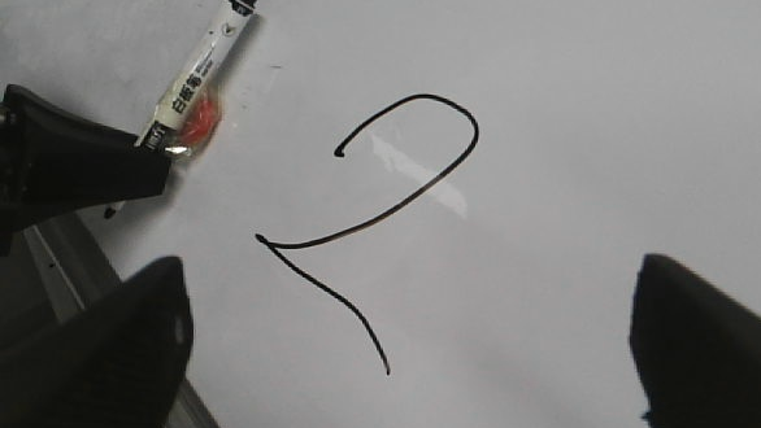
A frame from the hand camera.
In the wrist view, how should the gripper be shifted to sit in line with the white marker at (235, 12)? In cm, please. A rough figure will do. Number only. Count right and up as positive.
-9, 1
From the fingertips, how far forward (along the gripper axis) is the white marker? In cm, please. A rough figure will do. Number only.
22
